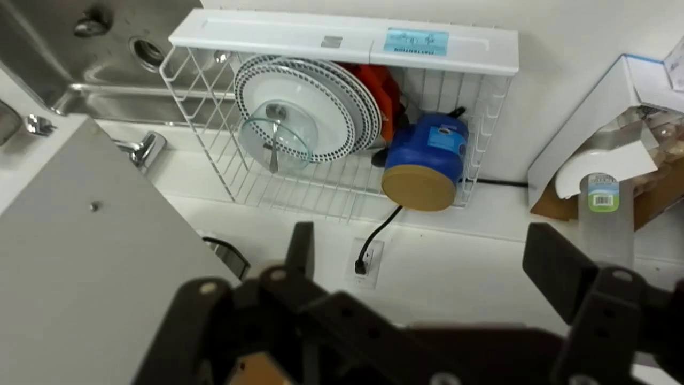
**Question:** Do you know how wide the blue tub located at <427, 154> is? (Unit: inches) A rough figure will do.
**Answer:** The estimated width of the blue tub located at <427, 154> is 6 inches.

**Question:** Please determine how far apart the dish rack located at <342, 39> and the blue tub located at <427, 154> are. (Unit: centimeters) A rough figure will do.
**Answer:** As the crow flies, the dish rack located at <342, 39> to the blue tub located at <427, 154> is 27 centimeters.

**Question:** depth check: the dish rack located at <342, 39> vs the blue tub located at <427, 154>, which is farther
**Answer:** Looking at the dish rack located at <342, 39> and the blue tub located at <427, 154>, the one further back is the blue tub.

